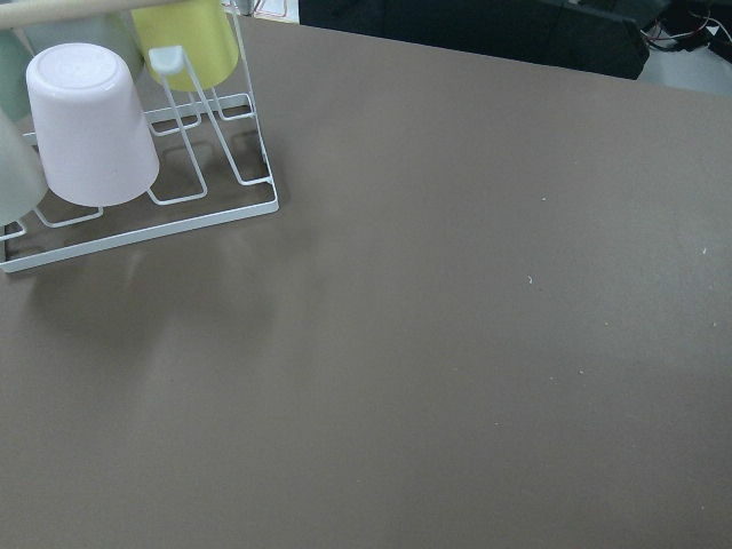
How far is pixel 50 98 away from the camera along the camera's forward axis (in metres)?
0.31

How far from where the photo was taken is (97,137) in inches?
12.88

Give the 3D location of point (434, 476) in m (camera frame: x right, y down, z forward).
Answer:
(0.048, 0.140, 0.375)

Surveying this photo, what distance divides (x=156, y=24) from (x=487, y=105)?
316 millimetres

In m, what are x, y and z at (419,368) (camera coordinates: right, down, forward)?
(0.040, 0.070, 0.410)

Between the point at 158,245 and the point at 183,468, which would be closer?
the point at 183,468

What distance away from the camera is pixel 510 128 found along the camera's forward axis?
0.52 m

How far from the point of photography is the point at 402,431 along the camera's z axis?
388 mm

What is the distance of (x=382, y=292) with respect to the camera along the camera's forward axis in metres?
0.44

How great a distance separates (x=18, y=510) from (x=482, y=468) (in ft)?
1.03

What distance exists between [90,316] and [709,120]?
24.09 inches

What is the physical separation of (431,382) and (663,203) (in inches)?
11.21

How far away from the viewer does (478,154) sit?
50.7 cm

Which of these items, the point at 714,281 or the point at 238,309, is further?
the point at 714,281

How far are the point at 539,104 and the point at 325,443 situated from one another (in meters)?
0.39

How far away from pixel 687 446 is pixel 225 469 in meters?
0.34

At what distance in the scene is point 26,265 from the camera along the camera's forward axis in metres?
0.43

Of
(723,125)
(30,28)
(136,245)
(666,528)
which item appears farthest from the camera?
(723,125)

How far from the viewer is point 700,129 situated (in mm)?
537

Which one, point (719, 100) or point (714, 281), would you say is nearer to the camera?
point (714, 281)

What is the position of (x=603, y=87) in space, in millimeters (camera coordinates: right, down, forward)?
(248, -199, 556)

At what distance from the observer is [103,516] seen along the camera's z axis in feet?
1.16

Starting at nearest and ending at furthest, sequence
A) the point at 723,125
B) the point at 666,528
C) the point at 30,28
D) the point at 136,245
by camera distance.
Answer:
the point at 30,28
the point at 666,528
the point at 136,245
the point at 723,125
